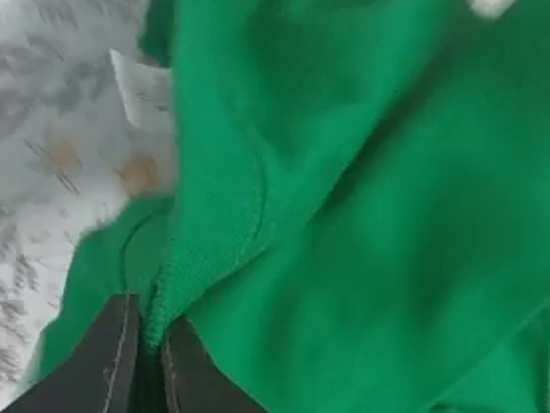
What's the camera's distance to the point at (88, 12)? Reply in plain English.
Depth: 328 mm.
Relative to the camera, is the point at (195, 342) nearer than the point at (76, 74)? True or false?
True
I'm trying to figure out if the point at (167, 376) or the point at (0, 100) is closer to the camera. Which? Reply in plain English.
The closer one is the point at (167, 376).
